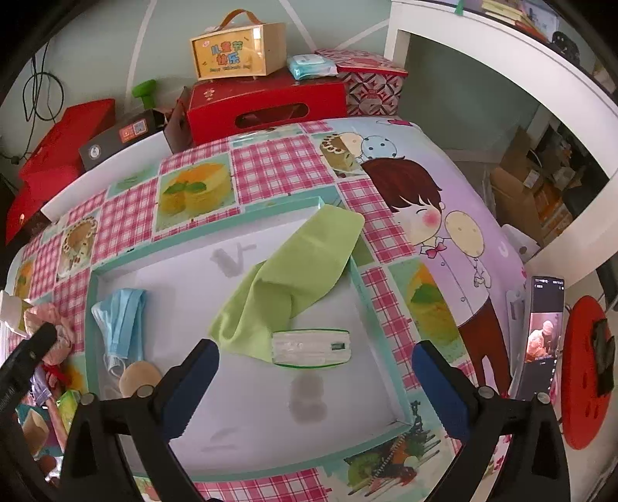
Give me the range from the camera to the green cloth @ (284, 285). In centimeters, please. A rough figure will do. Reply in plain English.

19 cm or so.

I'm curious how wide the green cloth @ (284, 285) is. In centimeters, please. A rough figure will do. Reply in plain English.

The green cloth @ (284, 285): about 5 cm.

